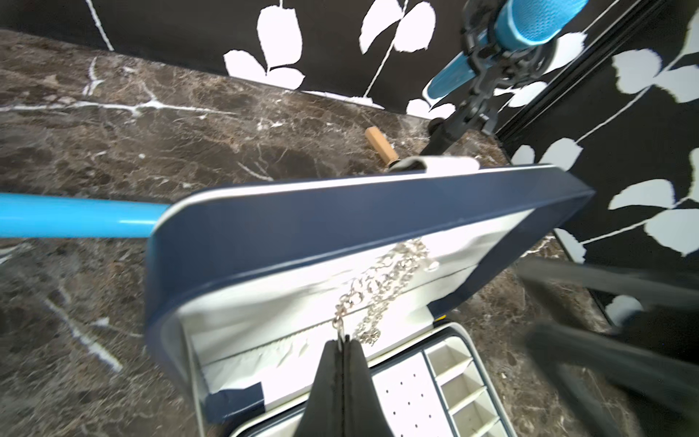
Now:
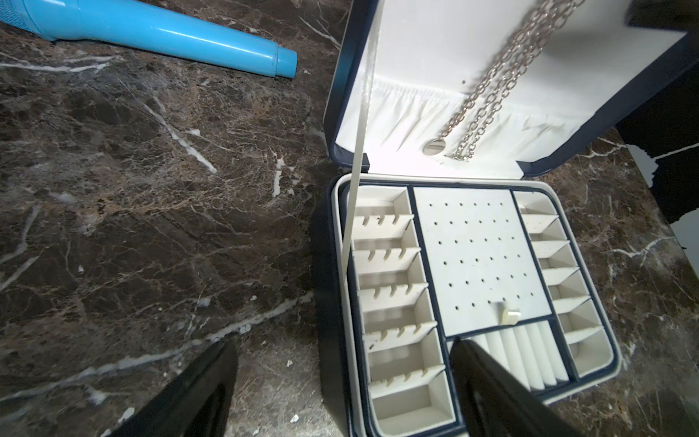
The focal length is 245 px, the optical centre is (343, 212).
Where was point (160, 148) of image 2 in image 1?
[55, 353]
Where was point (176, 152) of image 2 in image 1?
[75, 354]
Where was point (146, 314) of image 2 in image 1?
out of view
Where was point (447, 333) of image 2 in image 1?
out of view
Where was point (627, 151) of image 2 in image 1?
[557, 241]
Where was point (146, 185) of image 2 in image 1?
[28, 410]
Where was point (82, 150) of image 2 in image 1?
out of view
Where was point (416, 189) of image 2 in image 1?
hidden
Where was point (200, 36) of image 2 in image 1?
[118, 220]
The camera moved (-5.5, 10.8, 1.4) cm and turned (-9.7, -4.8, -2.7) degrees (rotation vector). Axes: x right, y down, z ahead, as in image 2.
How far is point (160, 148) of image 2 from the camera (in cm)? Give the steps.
Match in image 1: (55, 353)
Lens distortion: small, but non-square pixels can throw off triangulation
Depth ~ 20.7 cm
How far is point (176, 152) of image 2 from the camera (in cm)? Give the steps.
Match in image 1: (75, 354)
Lens distortion: small, but non-square pixels can throw off triangulation
Depth ~ 21.0 cm
